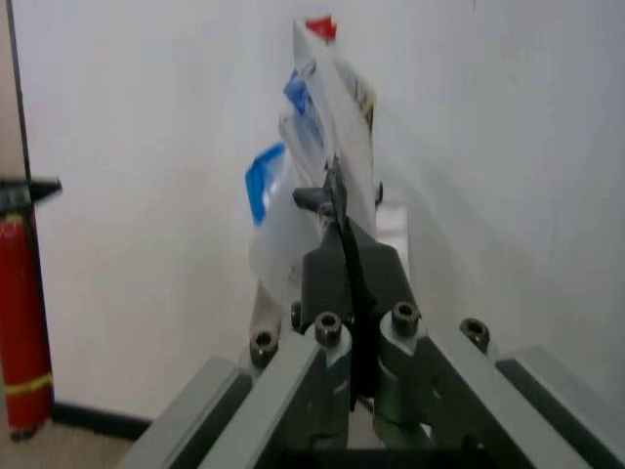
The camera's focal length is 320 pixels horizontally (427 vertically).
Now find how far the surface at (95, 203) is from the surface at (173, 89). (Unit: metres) 0.304 m
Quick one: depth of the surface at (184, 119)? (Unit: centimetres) 68.4 cm
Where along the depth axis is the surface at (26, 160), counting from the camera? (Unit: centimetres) 82.7 cm
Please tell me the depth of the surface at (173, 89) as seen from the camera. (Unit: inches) 27.0 in
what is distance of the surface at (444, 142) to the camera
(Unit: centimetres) 55.2 cm
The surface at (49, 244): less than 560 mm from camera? no
